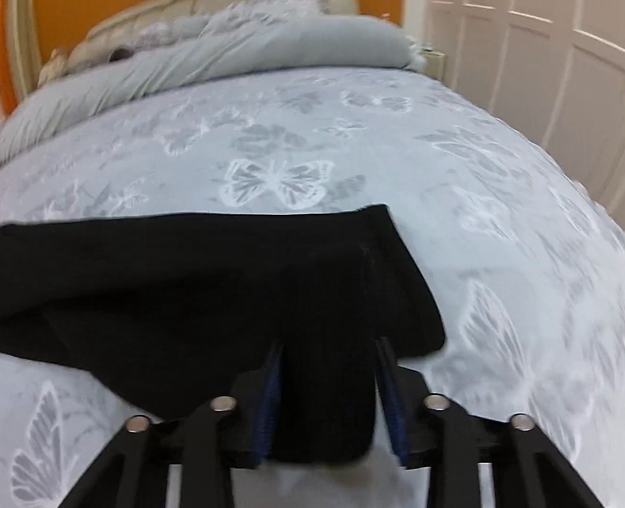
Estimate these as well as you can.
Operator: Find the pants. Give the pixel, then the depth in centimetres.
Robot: [195, 289], 17 centimetres
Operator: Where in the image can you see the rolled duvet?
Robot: [243, 54]
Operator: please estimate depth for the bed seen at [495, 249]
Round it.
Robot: 20 centimetres
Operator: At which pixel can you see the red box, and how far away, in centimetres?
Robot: Can't see any red box
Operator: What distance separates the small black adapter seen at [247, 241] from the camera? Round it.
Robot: Not found
